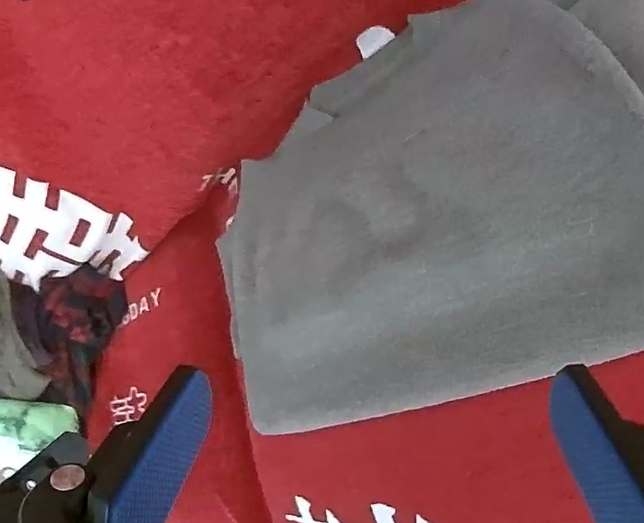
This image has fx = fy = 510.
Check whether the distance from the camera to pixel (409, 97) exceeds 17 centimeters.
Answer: Yes.
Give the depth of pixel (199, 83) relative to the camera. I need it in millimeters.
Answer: About 434 millimeters from the camera.
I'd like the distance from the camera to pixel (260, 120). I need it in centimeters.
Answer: It's 51.0 centimeters away.
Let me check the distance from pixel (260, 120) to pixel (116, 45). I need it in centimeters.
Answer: Somewhere around 17.0 centimeters.
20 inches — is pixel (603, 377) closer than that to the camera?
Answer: Yes.
